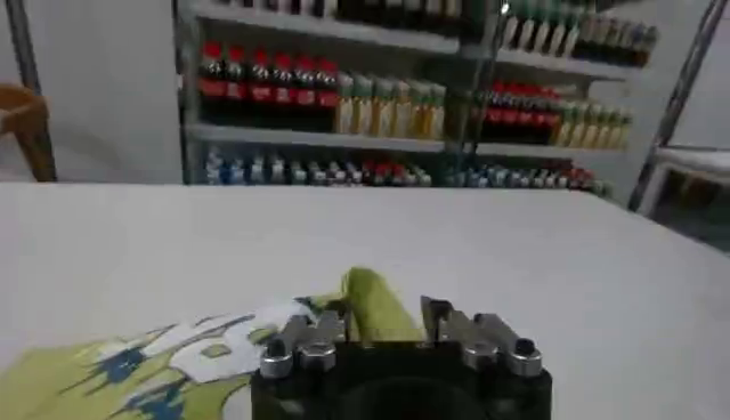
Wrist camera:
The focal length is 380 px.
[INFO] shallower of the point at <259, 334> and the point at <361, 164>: The point at <259, 334>.
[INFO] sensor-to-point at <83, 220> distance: 426 mm.
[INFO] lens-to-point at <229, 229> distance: 450 mm.
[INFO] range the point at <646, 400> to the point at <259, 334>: 297 mm.
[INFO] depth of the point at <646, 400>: 281 mm.
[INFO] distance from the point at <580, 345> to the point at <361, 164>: 1250 mm.
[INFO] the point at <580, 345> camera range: 331 mm.
